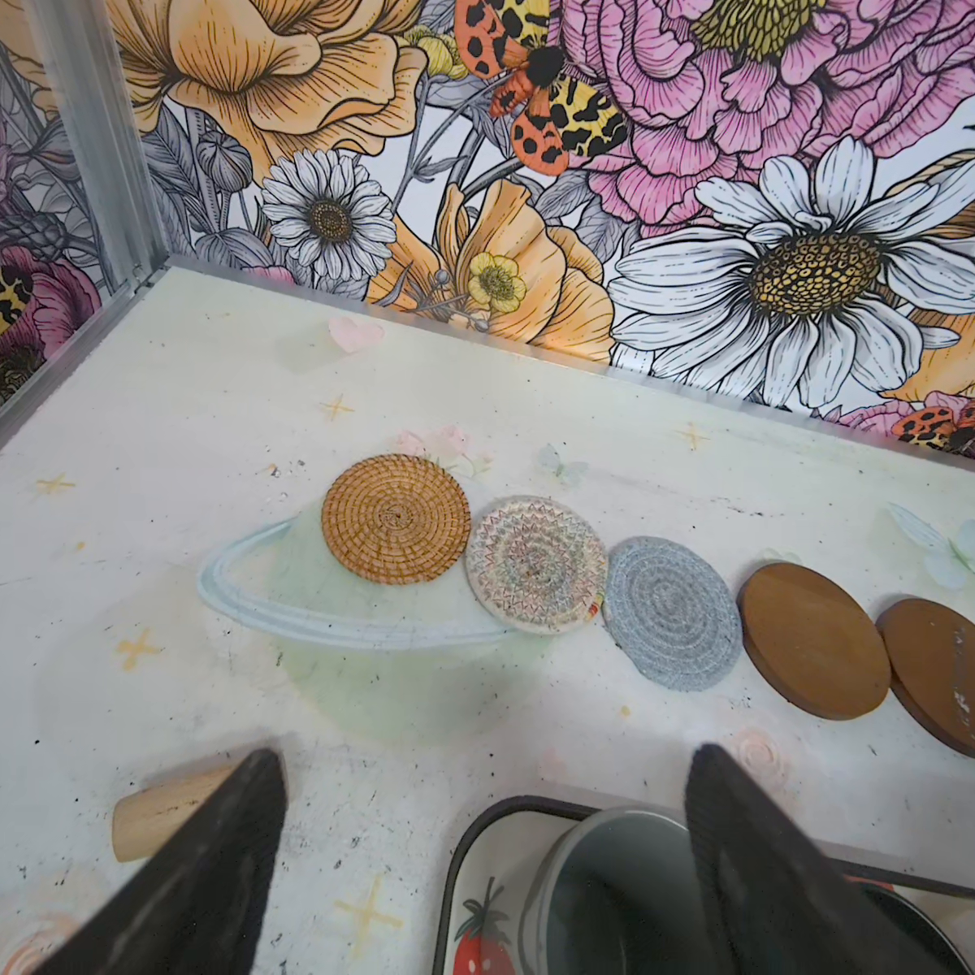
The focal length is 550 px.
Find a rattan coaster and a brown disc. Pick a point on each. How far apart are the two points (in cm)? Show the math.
Rattan coaster: at (397, 513), depth ≈ 40.1 cm
Brown disc: at (814, 644), depth ≈ 39.3 cm
Difference in the image plane ≈ 31.4 cm
Depth difference = 40.1 - 39.3 = 0.8 cm
Distance = √(difference in the image plane² + depth difference²) = √(31.4² + 0.8²) = 31.4 cm
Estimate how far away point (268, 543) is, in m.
0.374
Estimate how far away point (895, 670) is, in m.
0.393
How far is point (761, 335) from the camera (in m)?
0.548
